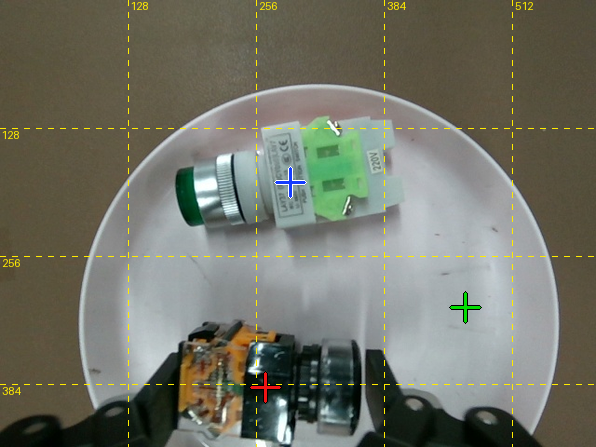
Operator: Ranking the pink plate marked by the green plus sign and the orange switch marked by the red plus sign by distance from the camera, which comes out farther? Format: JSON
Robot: {"estimate": "pink plate"}
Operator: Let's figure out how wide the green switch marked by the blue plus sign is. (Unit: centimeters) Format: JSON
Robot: {"estimate_cm": 3.7}
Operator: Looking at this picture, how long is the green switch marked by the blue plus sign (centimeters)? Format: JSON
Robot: {"estimate_cm": 7.7}
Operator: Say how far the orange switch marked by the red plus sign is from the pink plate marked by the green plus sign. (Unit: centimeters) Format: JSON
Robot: {"estimate_cm": 9.1}
